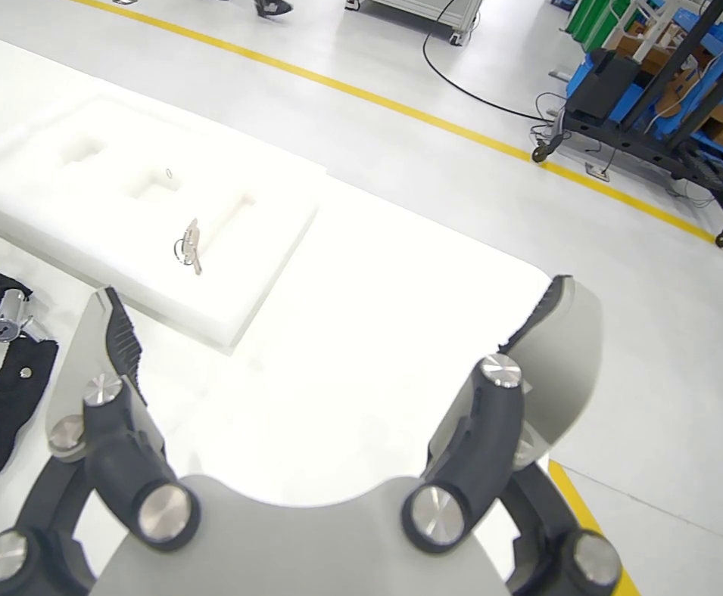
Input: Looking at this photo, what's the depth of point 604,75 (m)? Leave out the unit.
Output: 1.734
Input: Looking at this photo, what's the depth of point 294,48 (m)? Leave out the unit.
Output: 1.971
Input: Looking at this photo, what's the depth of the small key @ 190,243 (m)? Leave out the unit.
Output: 0.243
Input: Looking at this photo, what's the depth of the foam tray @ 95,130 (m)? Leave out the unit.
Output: 0.330
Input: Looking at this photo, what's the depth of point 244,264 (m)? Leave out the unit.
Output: 0.290
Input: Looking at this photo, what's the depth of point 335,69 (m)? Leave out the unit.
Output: 1.927
